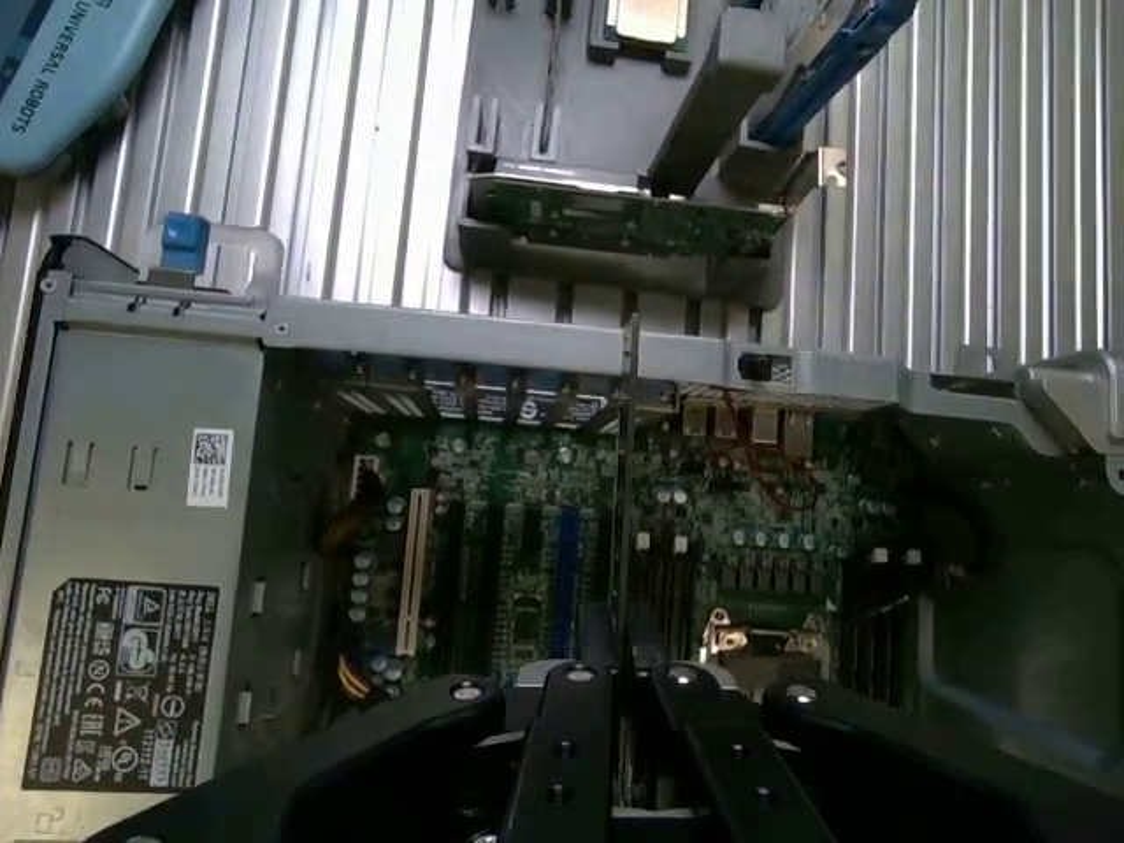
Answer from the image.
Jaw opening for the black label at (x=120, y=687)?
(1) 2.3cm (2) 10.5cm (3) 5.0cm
3
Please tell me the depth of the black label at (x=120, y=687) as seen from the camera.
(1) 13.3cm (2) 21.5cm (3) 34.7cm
2
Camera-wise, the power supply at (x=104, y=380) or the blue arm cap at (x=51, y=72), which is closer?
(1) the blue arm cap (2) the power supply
2
